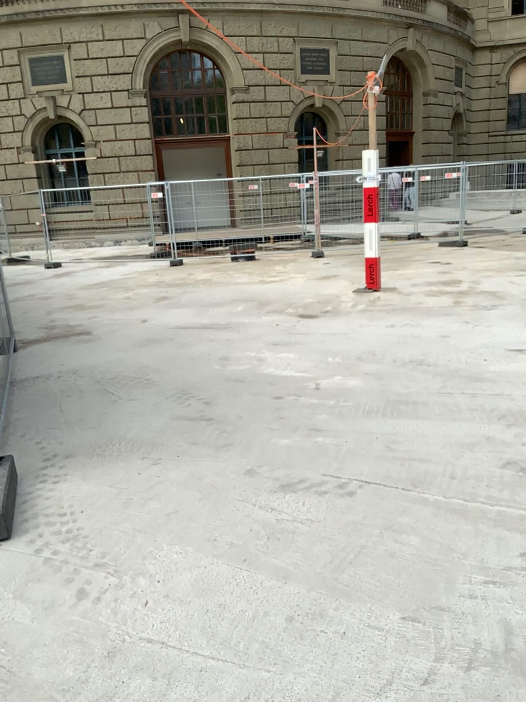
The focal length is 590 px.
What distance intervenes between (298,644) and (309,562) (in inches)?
17.5

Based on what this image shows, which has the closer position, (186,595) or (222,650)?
(222,650)

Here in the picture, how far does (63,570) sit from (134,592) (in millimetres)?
360

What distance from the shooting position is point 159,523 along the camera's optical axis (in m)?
2.69

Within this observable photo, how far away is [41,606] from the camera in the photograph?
219cm

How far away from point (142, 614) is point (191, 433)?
1675mm

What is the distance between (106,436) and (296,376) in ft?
5.58

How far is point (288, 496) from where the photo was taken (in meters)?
2.89

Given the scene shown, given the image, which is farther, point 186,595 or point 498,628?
point 186,595

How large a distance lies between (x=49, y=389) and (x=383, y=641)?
358 cm

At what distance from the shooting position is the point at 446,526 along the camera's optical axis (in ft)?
8.38

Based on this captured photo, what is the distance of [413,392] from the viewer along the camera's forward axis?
431cm

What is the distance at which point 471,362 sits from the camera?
497 cm

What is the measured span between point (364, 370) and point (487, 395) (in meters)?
1.07

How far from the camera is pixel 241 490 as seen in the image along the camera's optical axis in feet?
9.73

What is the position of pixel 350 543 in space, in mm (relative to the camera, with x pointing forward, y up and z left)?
(2475, -819, -366)

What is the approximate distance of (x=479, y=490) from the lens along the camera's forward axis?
283cm

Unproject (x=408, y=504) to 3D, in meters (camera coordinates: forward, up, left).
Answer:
(2.75, -0.73, -0.68)

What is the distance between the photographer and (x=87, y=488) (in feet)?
10.0

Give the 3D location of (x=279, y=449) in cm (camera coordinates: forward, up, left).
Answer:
(343, -59, -9)
